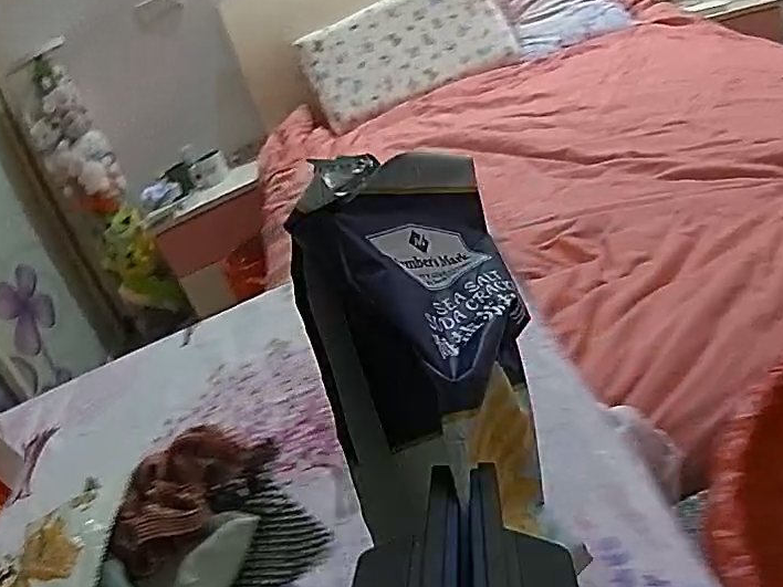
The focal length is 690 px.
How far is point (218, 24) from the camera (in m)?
2.08
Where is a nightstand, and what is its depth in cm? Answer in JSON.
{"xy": [752, 13], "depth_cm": 212.8}
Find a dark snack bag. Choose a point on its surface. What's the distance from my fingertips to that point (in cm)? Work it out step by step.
Where the fingertips would meet: at (472, 509), depth ≈ 12.9 cm
Dark snack bag: at (408, 299), depth ≈ 13.5 cm
Forward = object depth - fingertip depth = 13.5 - 12.9 = 0.6 cm
Right of the fingertips ≈ -1.2 cm
Down from the fingertips ≈ -4.1 cm
Straight-line distance = √(forward² + right² + down²) = √(0.6² + (-1.2)² + (-4.1)²) = 4.3 cm
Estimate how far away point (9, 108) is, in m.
1.94
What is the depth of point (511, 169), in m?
1.38
